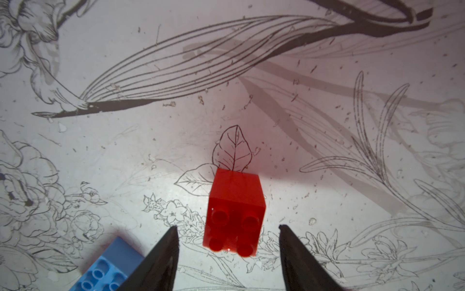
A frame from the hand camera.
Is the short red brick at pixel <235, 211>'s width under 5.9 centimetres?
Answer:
yes
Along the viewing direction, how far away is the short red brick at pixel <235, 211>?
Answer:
In camera coordinates, the short red brick at pixel <235, 211> has a depth of 8.9 centimetres.
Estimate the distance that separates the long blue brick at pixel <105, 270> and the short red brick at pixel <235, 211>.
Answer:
The estimated distance from the short red brick at pixel <235, 211> to the long blue brick at pixel <105, 270> is 12.1 centimetres.
